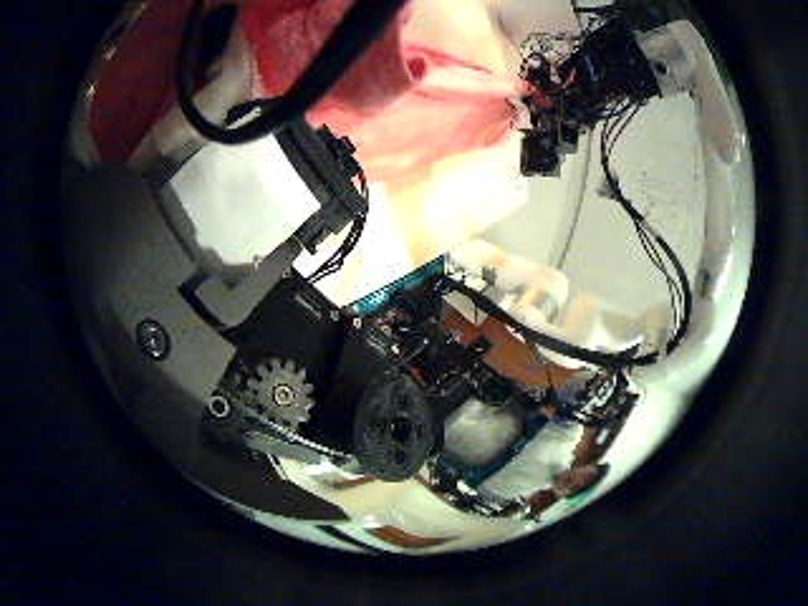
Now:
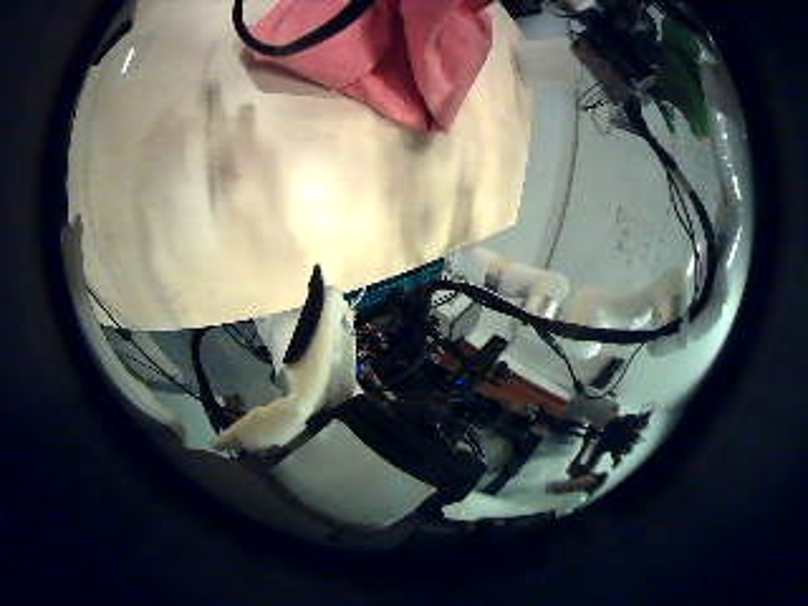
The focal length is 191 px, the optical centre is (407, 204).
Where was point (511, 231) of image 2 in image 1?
[531, 200]
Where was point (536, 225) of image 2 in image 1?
[556, 194]
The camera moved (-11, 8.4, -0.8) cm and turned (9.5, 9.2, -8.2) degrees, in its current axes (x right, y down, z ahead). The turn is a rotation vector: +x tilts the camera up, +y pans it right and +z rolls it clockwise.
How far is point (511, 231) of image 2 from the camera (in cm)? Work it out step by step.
Match in image 1: (531, 200)
Lens distortion: too large to triangulate
Estimated depth ≈ 116.6 cm
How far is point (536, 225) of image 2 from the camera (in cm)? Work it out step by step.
Match in image 1: (556, 194)
Lens distortion: too large to triangulate
Estimated depth ≈ 104.0 cm
